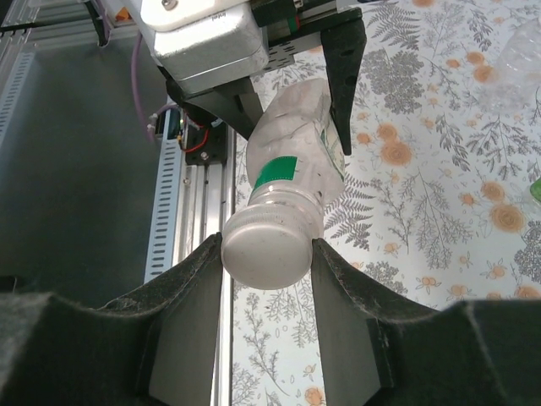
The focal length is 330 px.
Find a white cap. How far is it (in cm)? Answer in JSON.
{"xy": [267, 240], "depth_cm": 13.9}
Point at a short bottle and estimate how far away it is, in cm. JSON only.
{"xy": [293, 152], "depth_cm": 18.8}
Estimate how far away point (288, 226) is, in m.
0.14
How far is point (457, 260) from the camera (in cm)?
43.5
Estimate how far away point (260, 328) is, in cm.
43.3
